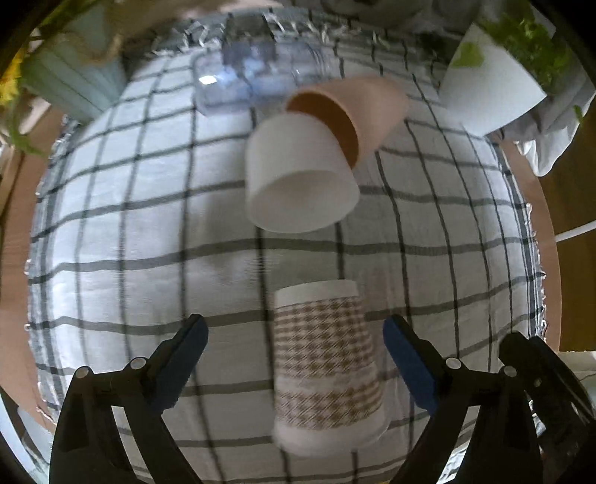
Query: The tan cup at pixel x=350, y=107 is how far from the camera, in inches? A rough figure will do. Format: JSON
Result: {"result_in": 5}
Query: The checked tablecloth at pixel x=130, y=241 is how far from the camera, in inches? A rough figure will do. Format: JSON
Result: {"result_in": 6}
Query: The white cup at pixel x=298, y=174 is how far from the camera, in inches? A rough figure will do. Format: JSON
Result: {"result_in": 4}
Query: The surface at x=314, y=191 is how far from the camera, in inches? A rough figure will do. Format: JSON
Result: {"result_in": 5}
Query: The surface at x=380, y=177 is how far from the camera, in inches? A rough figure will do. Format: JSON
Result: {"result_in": 8}
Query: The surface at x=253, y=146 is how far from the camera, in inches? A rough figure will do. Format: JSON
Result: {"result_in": 5}
